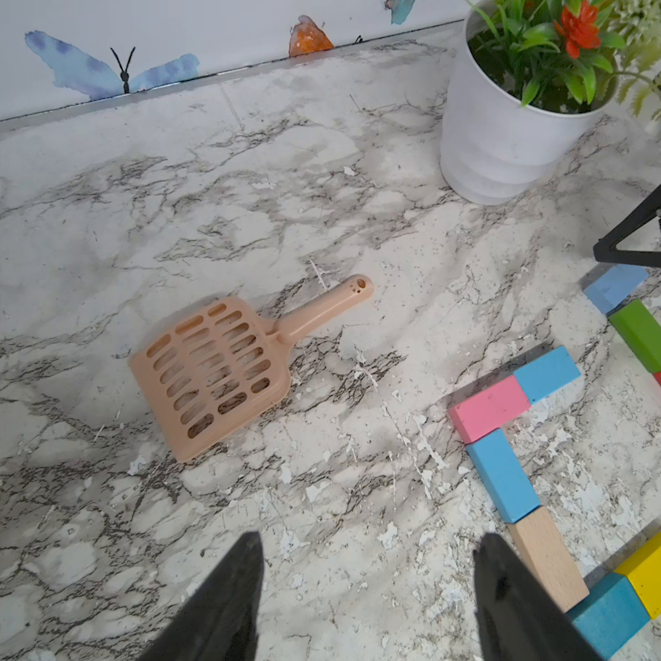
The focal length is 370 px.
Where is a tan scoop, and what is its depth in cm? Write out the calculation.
Pixel: (211, 372)
Opposite edges: (152, 410), (363, 275)
Size in pixels = sqrt((363 - 152)**2 + (410 - 275)**2) = 250 px
Physical size ~ 18.8 cm
Distance = focal length * physical size / size in pixels = 370 * 18.8 / 250 = 27.8 cm
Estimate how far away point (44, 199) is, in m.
0.313
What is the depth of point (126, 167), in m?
0.335
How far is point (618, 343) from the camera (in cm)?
35.0
